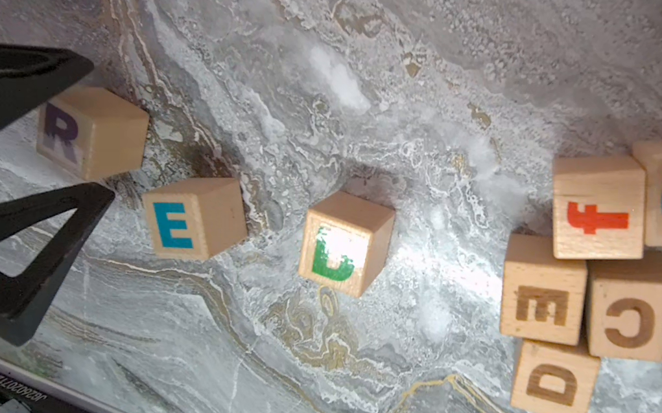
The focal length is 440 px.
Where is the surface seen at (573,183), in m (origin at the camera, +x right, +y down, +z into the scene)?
(0.082, -0.008, 0.134)

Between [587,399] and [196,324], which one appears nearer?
[587,399]

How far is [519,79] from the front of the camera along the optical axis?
16.1cm

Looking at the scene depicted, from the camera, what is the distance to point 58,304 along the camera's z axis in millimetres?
316

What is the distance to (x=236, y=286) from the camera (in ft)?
0.822

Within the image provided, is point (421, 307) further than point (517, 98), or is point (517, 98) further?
point (421, 307)

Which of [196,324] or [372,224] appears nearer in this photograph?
[372,224]

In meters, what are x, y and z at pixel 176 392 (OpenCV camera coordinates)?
(-0.090, 0.107, 0.294)

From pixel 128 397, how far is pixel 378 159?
0.231 m

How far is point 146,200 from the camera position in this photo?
0.218m

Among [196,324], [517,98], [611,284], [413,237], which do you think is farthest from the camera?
[196,324]

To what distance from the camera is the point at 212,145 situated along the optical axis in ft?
0.764

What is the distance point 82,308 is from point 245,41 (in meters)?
0.194

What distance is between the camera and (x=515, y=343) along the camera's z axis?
18.8 cm

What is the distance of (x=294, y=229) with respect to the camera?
225mm

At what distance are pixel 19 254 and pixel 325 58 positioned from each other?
0.771ft

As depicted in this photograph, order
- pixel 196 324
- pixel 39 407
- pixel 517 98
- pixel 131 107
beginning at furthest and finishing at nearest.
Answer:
pixel 39 407 > pixel 196 324 > pixel 131 107 > pixel 517 98

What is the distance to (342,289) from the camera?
0.609 feet

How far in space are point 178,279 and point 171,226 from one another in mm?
60

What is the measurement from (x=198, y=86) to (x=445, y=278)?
144mm

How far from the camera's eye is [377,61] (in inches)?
7.28

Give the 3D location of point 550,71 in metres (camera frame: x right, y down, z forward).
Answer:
(0.084, -0.049, 0.154)

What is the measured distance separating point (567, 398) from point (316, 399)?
140 millimetres
